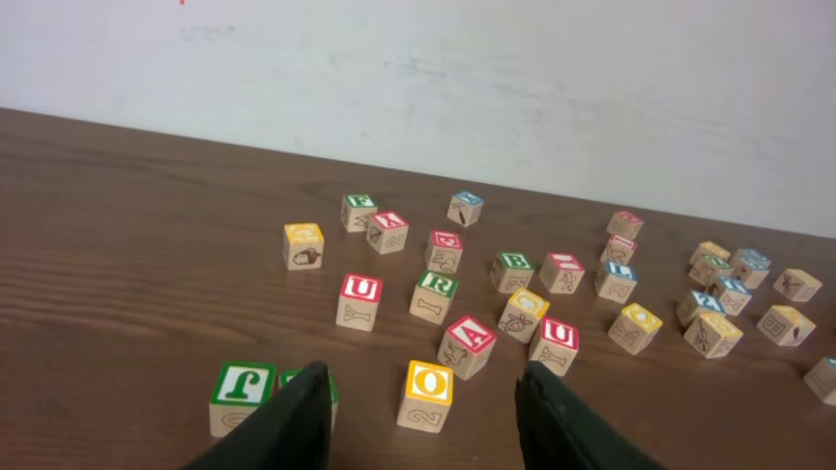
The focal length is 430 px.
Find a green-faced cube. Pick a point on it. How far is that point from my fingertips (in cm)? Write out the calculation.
Where the fingertips would meet: pixel (416, 385), depth ≈ 9.5 cm
Green-faced cube: pixel (436, 286), depth ≈ 35.3 cm
Forward = object depth − fingertip depth = 35.3 − 9.5 = 25.8 cm
Right of the fingertips ≈ 1.4 cm
Down from the fingertips ≈ 0.9 cm
Straight-line distance = √(forward² + right² + down²) = √(25.8² + 1.4² + 0.9²) = 25.9 cm
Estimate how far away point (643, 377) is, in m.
0.36
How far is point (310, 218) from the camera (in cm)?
46.0
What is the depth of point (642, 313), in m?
0.38
